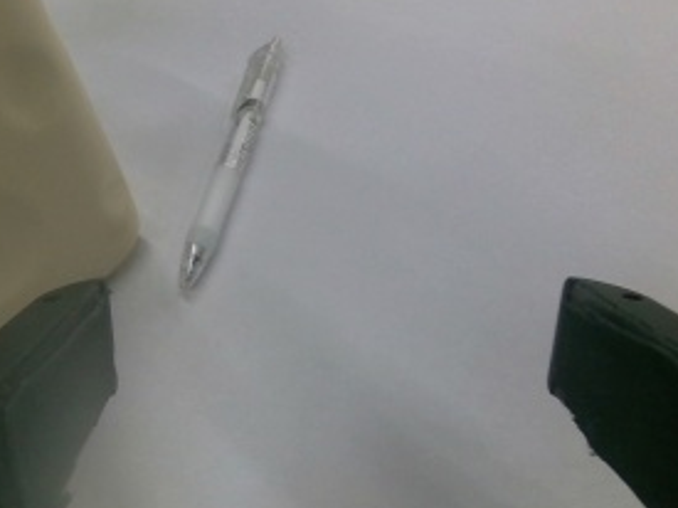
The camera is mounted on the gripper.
### The pen at (235, 159) and the spot at (518, 501): which of them is farther from the lens?
pen at (235, 159)

### Which sits further from the lens, the spot at (565, 230) or the spot at (166, 30)?
spot at (166, 30)

### Range to the spot at (575, 257)? In centimetres, please.
19.0

### Okay, how far behind the spot at (449, 260) does the spot at (260, 171) sit? In centimetres, please.
3.0

### Quick one: depth of the spot at (400, 376)? In centimetres, please.
16.5

### what's the real distance the spot at (260, 171) to the pen at (235, 159)
In centimetres, please.
1.2

### Any idea how far the spot at (575, 257) is from the spot at (565, 230)? In centimetres, please.
1.2

